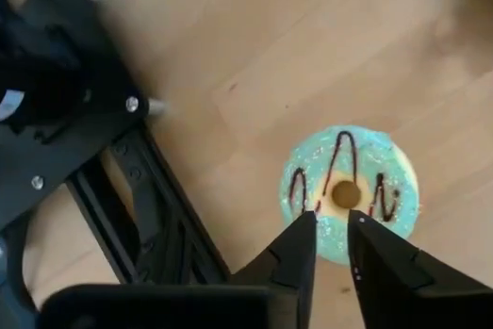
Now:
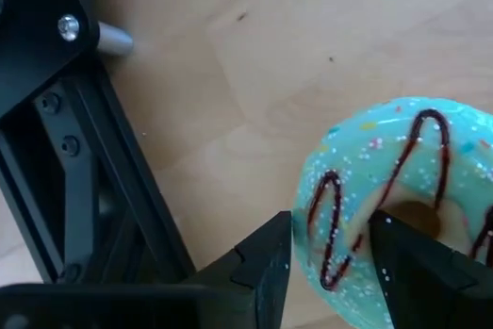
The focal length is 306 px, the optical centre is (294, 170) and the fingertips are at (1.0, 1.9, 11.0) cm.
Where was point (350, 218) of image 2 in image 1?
[312, 192]
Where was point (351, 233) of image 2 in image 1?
[313, 200]
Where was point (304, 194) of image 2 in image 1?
[285, 183]
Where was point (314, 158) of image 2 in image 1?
[289, 163]
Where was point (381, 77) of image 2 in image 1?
[316, 114]
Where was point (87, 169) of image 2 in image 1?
[147, 186]
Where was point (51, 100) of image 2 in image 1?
[121, 147]
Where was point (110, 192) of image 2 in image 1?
[161, 201]
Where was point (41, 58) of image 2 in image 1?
[113, 123]
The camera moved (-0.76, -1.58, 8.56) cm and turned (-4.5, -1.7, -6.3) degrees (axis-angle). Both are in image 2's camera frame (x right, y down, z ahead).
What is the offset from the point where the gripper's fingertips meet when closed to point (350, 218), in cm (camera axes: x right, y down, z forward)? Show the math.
Match in image 1: (312, 192)
Lens distortion: small
Without the rotation = (312, 192) rotated by (4.5, 1.7, 6.3) degrees = (320, 170)
Disparity in y = 170 − 218 = -48 px
Pixels from centre = 170 − 170 = 0 px
Depth = (focal length × move down − pixels from centre × move ahead) / disparity = (306 × (-1.58) − 0 × 8.56) / (-48) = (-483.48 − 0) / (-48) = -483.48 / (-48) = 10.1 cm
Right of the camera = (x − centre x) × depth / focal length = (350 − 294) × 10.1 / 306 = 1.8 cm
Down from the camera = (y − centre y) × depth / focal length = (218 − 170) × 10.1 / 306 = 1.6 cm
From the fingertips = (right, down, depth) − fingertips = (1.8, 1.6, 10.1) − (1.0, 1.9, 11.0) = (0.8, -0.3, -0.9) cm
Between the fingers? yes
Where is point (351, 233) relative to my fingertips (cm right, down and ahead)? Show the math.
Match in image 1: (313, 200)
Lens distortion: small
Without the rotation = (313, 200) rotated by (4.5, 1.7, 6.3) degrees = (320, 178)
Disparity in y = 178 − 233 = -55 px
Pixels from centre = 178 − 170 = 8 px
Depth = (focal length × move down − pixels from centre × move ahead) / disparity = (306 × (-1.58) − 8 × 8.56) / (-55) = (-483.48 − 68.48) / (-55) = -551.96 / (-55) = 10.0 cm
Right of the camera = (x − centre x) × depth / focal length = (351 − 294) × 10.0 / 306 = 1.9 cm
Down from the camera = (y − centre y) × depth / focal length = (233 − 170) × 10.0 / 306 = 2.1 cm
From the fingertips = (right, down, depth) − fingertips = (1.9, 2.1, 10.0) − (1.0, 1.9, 11.0) = (0.9, 0.2, -1.0) cm
Between the fingers? yes
